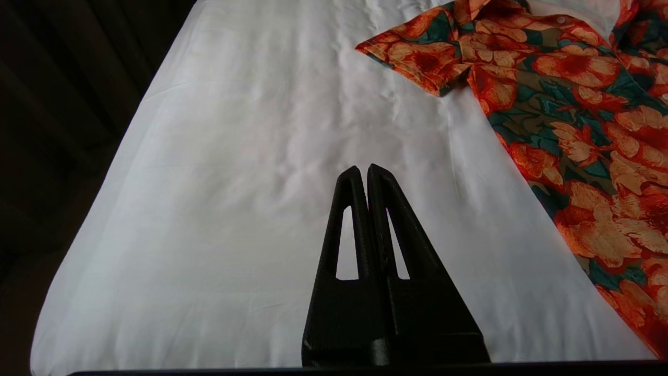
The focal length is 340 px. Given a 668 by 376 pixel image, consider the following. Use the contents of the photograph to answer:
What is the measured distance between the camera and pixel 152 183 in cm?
34.9

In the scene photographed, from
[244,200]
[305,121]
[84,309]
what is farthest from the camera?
[305,121]

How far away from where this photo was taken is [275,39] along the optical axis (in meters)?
0.55

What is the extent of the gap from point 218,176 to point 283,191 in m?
0.07

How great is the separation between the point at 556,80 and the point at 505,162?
182 mm

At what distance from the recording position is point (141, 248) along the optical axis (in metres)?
0.31

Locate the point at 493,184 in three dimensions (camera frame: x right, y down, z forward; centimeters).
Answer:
(17.2, -1.2, 36.3)

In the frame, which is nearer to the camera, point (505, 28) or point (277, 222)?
point (277, 222)

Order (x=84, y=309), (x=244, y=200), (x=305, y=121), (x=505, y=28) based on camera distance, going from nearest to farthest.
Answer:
1. (x=84, y=309)
2. (x=244, y=200)
3. (x=305, y=121)
4. (x=505, y=28)

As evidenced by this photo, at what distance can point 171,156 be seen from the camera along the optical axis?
1.192ft

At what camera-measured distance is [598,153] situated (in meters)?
0.38

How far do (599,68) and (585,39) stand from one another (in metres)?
0.09

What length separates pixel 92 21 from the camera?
0.94 metres

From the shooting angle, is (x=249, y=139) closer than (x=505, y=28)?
Yes

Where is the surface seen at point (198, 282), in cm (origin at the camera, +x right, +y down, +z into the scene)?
(-12.3, 7.9, 31.0)

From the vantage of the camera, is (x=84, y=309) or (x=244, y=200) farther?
(x=244, y=200)

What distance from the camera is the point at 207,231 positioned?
0.34 meters

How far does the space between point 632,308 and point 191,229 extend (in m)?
0.39

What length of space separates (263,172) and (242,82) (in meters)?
0.17

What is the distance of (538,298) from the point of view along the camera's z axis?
29.4cm

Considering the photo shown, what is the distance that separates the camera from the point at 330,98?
45.0 cm

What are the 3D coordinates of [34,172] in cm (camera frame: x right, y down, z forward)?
(-74.2, -6.0, 84.0)

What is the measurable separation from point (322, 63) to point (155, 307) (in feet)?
1.28
